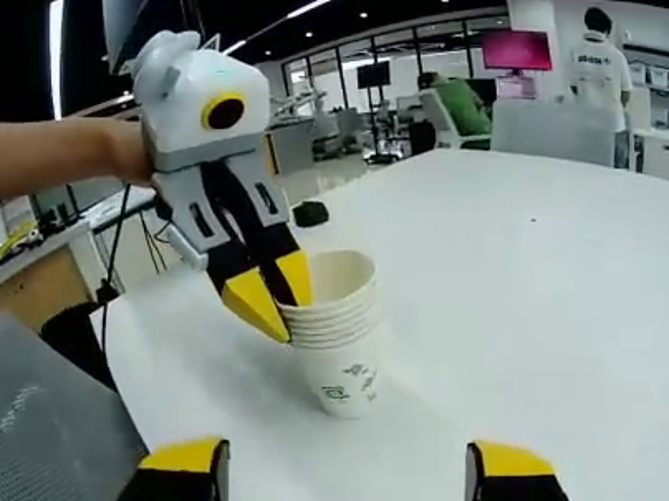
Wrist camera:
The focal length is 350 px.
> I want to know how far the long white worktop at (608, 348) is from the camera. Report lengths in centimeters.
24.4 centimeters
> In this photo, does the spot at (196, 58) lie less than 9.1 centimeters from the point the shot was taken from? (Y/N)
N
> If you measured from the camera, would the spot at (582, 66) or the spot at (363, 291) be closer?
the spot at (363, 291)
> Has the spot at (257, 318) got more than 30 centimeters of space between it and the camera? (Y/N)
N
> Please tell me the depth of the spot at (588, 453) as seen from the camera. Report lengths in centimeters.
16.3 centimeters
> Straight-line distance, the long white worktop at (608, 348) to the spot at (196, 58)? Report lengths in centimeters.
40.1 centimeters
> How far are the spot at (131, 419) and the spot at (588, 453) from each other? Report lengths in centimeters.
40.0 centimeters
